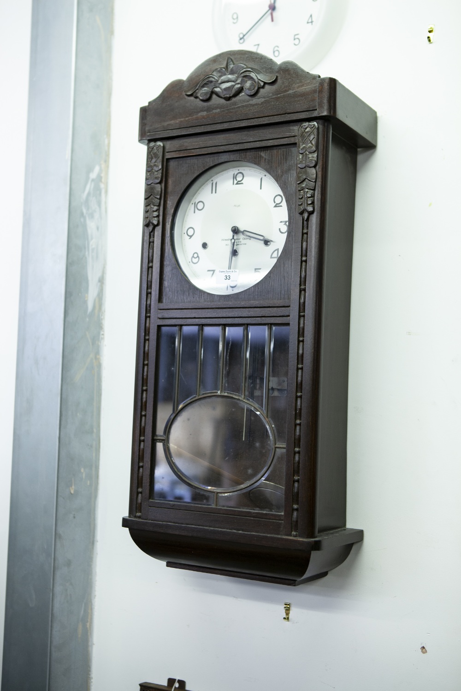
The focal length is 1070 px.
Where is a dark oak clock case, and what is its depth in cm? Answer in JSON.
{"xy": [289, 299], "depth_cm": 142.4}
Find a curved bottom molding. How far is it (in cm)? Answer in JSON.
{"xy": [245, 552], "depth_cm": 142.7}
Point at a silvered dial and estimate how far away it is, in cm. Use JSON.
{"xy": [229, 227], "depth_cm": 150.2}
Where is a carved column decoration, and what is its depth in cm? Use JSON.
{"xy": [305, 212], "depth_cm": 142.0}
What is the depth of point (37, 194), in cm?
173.7
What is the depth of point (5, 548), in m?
1.736
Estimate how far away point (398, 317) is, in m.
1.494
